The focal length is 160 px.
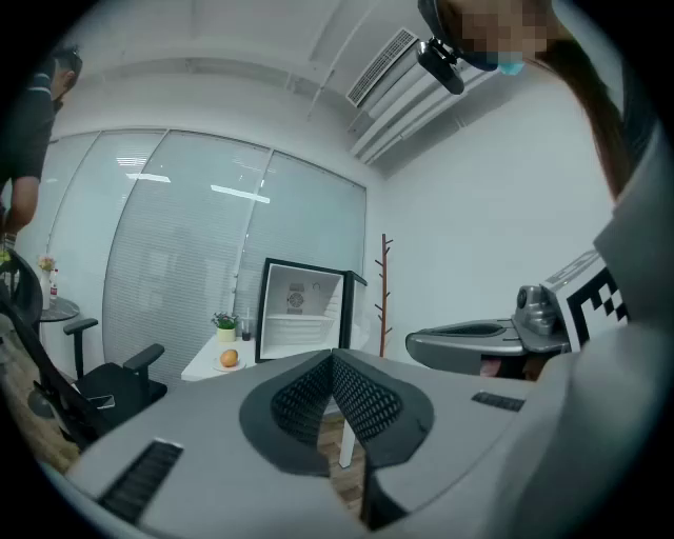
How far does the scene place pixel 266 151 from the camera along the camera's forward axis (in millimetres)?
1187

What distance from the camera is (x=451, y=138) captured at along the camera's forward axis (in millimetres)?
1099

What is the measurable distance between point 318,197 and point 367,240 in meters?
0.63

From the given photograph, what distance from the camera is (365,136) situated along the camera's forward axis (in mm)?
1383

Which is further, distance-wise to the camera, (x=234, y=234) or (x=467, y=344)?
(x=234, y=234)

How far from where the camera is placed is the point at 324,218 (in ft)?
4.56

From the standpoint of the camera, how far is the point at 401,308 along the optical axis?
1.34 m

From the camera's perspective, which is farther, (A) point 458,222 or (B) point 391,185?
(B) point 391,185

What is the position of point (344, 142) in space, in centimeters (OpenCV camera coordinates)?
(9.4, -153.2, 161.8)

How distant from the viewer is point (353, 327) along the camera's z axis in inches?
30.57

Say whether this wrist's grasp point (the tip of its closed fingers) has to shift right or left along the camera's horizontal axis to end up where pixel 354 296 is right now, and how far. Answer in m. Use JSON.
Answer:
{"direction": "right", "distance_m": 0.081}

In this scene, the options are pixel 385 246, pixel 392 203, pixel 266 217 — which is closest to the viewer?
pixel 266 217

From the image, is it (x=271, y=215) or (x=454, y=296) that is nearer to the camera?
(x=454, y=296)

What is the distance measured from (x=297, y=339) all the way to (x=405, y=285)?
1.01m

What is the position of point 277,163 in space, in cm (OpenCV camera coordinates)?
(-53.6, -95.2, 122.6)

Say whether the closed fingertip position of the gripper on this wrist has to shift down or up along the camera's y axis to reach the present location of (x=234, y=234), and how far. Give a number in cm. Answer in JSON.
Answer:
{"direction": "up", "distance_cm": 30.7}

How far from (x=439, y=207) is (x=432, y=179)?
34.3 centimetres

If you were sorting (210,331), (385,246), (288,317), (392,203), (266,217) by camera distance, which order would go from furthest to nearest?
(392,203)
(385,246)
(266,217)
(210,331)
(288,317)

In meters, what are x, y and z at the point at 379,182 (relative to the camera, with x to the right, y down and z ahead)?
(0.529, -1.081, 1.800)

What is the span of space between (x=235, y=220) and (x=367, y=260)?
3.909 ft

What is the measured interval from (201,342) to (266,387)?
1.26 metres

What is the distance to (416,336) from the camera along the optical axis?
0.453 ft

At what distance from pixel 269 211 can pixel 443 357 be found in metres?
1.34

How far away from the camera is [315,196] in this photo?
1368 millimetres

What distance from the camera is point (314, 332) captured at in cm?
91.6

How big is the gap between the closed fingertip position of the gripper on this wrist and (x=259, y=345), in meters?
0.64

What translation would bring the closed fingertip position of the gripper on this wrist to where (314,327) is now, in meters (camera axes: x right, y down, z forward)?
(-0.145, 0.301, 0.809)
